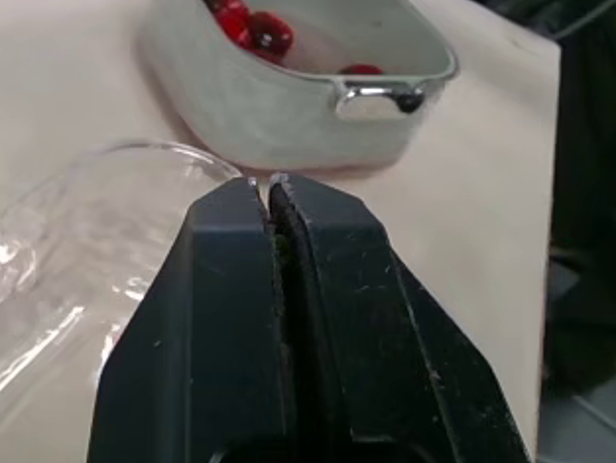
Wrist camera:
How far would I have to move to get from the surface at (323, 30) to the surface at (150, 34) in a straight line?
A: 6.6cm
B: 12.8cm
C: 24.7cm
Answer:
B
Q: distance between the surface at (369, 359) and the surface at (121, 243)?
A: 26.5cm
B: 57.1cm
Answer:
A
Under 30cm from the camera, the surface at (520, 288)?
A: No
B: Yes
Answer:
A
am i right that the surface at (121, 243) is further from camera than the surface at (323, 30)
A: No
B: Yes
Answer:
A
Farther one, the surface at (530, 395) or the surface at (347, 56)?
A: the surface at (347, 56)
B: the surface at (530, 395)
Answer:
A
